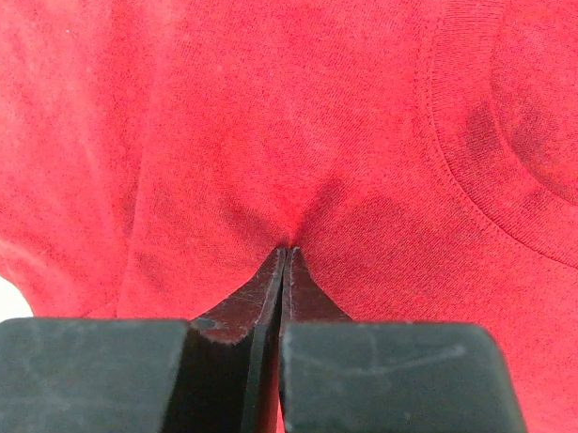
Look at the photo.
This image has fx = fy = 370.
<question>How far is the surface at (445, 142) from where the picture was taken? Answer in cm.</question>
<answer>About 11.5 centimeters</answer>
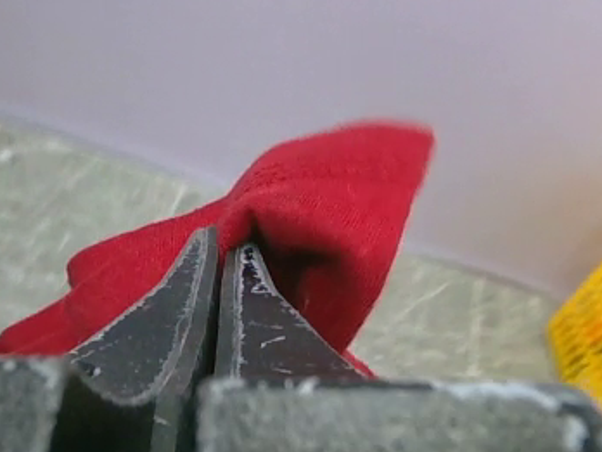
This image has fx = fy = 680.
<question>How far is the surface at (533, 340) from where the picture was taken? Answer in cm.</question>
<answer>About 94.2 centimeters</answer>
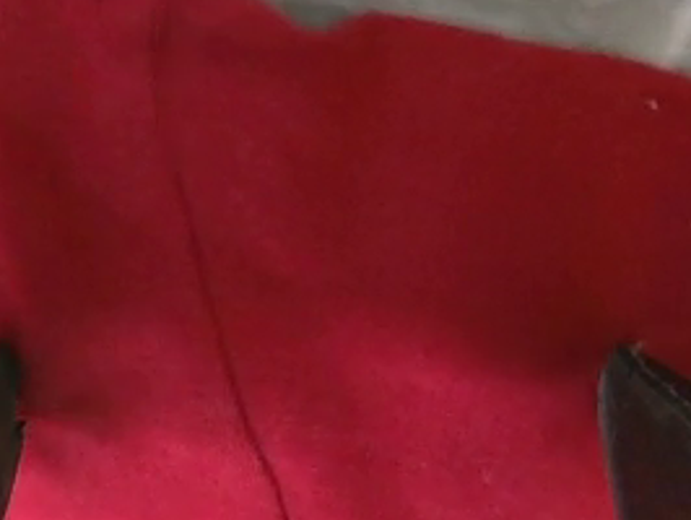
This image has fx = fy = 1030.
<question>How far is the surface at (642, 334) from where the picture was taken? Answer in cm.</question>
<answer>About 14.2 centimeters</answer>
